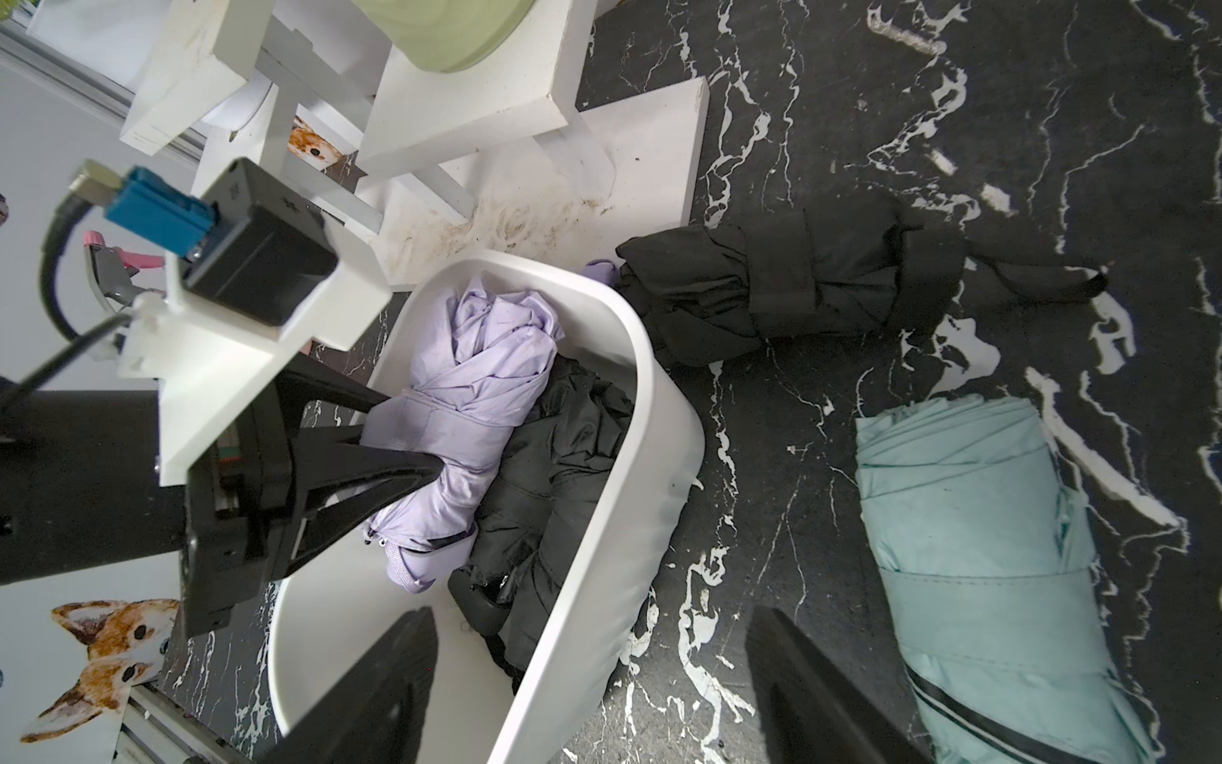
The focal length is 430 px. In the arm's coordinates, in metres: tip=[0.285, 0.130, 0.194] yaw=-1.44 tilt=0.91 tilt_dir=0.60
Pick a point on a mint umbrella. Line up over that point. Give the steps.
Mint umbrella: pixel (978, 528)
Going straight down, the gripper lands at: (753, 575)
Gap right in the image ≈ 0.094 m
Gap up in the image ≈ 0.023 m
Image right, in the arm's axes = (cos(yaw), sin(yaw)) = (cos(-1.44), sin(-1.44)) = (0.130, -0.991)
Image up, in the arm's axes = (-sin(yaw), cos(yaw)) = (0.991, 0.130)
Move = gap right × image right + gap up × image up = 0.094 × (0.130, -0.991) + 0.023 × (0.991, 0.130) = (0.035, -0.090) m
Target = tip + move = (0.285, 0.130) + (0.035, -0.090) = (0.320, 0.040) m
Length of the move = √(0.035² + (-0.090)²) = 0.097 m
Lined up already (within 0.02 m)? 0.097 ≥ 0.02, so no
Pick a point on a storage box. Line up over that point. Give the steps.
Storage box: pixel (662, 476)
Going straight down, the gripper lands at: (753, 575)
Gap right in the image ≈ -0.023 m
Gap up in the image ≈ 0.044 m
Image right, in the arm's axes = (cos(yaw), sin(yaw)) = (cos(-1.44), sin(-1.44)) = (0.130, -0.991)
Image up, in the arm's axes = (-sin(yaw), cos(yaw)) = (0.991, 0.130)
Move = gap right × image right + gap up × image up = -0.023 × (0.130, -0.991) + 0.044 × (0.991, 0.130) = (0.041, 0.029) m
Target = tip + move = (0.285, 0.130) + (0.041, 0.029) = (0.326, 0.159) m
Length of the move = √(0.041² + 0.029²) = 0.050 m
Lined up already (within 0.02 m)? 0.050 ≥ 0.02, so no
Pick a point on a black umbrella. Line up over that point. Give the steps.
Black umbrella: pixel (562, 464)
Going straight down, the gripper lands at: (753, 575)
Gap right in the image ≈ -0.094 m
Gap up in the image ≈ 0.057 m
Image right, in the arm's axes = (cos(yaw), sin(yaw)) = (cos(-1.44), sin(-1.44)) = (0.130, -0.991)
Image up, in the arm's axes = (-sin(yaw), cos(yaw)) = (0.991, 0.130)
Move = gap right × image right + gap up × image up = -0.094 × (0.130, -0.991) + 0.057 × (0.991, 0.130) = (0.044, 0.101) m
Target = tip + move = (0.285, 0.130) + (0.044, 0.101) = (0.329, 0.231) m
Length of the move = √(0.044² + 0.101²) = 0.110 m
Lined up already (within 0.02 m)? 0.110 ≥ 0.02, so no
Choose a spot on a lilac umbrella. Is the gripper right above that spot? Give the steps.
Lilac umbrella: pixel (462, 396)
Going straight down, the gripper lands at: (753, 575)
Gap right in the image ≈ -0.120 m
Gap up in the image ≈ 0.084 m
Image right, in the arm's axes = (cos(yaw), sin(yaw)) = (cos(-1.44), sin(-1.44)) = (0.130, -0.991)
Image up, in the arm's axes = (-sin(yaw), cos(yaw)) = (0.991, 0.130)
Move = gap right × image right + gap up × image up = -0.120 × (0.130, -0.991) + 0.084 × (0.991, 0.130) = (0.068, 0.130) m
Target = tip + move = (0.285, 0.130) + (0.068, 0.130) = (0.353, 0.260) m
Length of the move = √(0.068² + 0.130²) = 0.147 m
Lined up (within 0.02 m)? 0.147 ≥ 0.02, so no
